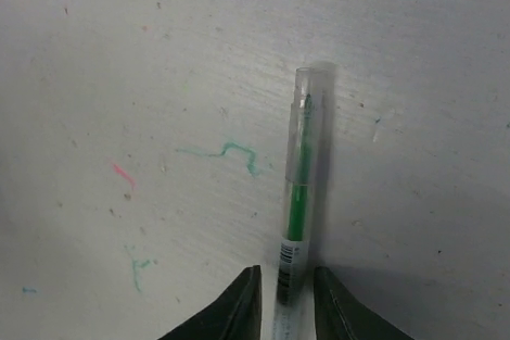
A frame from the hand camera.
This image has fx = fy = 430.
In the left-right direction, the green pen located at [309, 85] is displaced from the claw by 0.007 metres right.
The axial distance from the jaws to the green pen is 0.024 metres.
